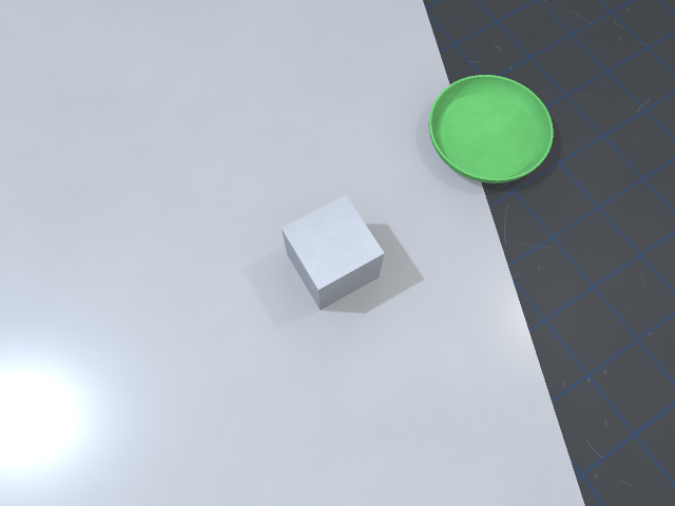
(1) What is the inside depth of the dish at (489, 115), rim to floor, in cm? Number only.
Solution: 1
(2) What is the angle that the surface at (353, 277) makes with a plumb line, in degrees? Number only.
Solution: 0
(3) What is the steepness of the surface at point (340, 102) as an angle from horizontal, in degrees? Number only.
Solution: 0
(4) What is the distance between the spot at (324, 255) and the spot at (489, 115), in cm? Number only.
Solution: 14
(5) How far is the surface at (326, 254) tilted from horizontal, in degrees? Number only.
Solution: 0
